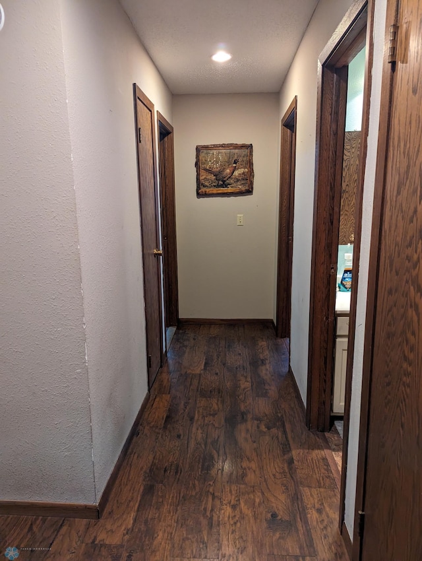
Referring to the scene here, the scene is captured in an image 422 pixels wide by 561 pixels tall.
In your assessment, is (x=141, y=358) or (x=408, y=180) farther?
(x=141, y=358)

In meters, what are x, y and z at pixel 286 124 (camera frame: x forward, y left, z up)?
(3.21, -0.66, 1.36)

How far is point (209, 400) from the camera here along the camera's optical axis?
2.52 m

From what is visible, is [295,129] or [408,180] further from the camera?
[295,129]

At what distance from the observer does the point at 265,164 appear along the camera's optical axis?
3.71m

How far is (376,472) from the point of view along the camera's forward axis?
113 centimetres

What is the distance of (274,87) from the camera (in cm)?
341

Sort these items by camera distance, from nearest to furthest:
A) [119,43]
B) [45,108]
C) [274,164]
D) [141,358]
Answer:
[45,108] < [119,43] < [141,358] < [274,164]

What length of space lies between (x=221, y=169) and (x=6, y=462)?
119 inches

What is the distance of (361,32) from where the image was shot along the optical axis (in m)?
1.43

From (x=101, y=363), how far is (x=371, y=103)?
1442 millimetres

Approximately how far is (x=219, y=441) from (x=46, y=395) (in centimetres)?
103

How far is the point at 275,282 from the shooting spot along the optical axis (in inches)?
151

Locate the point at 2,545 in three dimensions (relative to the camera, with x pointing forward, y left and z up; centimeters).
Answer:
(144, 82, -104)

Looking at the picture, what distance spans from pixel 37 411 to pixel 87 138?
1.13 meters

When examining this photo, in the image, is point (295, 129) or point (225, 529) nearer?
point (225, 529)

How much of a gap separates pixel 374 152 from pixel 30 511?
1.95 m

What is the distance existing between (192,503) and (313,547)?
530 mm

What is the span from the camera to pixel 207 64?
2.79 metres

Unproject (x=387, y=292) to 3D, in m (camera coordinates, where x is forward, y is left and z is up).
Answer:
(1.04, -0.50, -0.03)

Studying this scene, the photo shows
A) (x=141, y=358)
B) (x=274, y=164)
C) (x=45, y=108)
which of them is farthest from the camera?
(x=274, y=164)

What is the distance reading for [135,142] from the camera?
2.21 m

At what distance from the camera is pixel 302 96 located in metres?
2.42
